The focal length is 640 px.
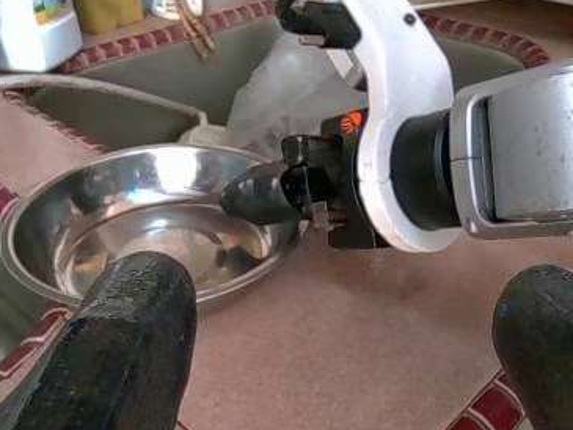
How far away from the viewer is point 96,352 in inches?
2.79

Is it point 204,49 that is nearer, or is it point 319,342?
point 319,342

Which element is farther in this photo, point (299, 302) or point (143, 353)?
point (299, 302)

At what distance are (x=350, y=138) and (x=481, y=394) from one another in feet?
0.377

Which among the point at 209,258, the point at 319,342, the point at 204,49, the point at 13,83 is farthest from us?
the point at 204,49

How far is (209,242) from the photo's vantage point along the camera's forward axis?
0.334 meters

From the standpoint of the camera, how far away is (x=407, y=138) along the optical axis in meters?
0.245

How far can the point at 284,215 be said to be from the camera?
0.292 m

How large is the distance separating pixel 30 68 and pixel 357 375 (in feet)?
1.420

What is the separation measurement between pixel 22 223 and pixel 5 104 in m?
0.235

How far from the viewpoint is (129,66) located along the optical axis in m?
0.629

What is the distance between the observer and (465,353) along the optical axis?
0.260m

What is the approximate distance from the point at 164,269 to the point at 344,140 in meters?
0.179

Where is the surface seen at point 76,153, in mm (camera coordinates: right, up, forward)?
(-141, 42, 431)

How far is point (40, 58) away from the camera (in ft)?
1.804

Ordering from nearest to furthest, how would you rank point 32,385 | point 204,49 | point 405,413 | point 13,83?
1. point 32,385
2. point 405,413
3. point 13,83
4. point 204,49

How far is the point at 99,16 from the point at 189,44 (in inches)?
3.63

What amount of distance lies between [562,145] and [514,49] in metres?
0.469

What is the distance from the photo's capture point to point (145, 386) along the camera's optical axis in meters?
0.073

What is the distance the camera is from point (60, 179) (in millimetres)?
336

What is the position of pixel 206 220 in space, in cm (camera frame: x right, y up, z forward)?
(-4.4, -0.3, 34.8)

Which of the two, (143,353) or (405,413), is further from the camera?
(405,413)

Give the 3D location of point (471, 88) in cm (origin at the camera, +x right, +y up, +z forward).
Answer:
(6.4, 4.4, 22.0)
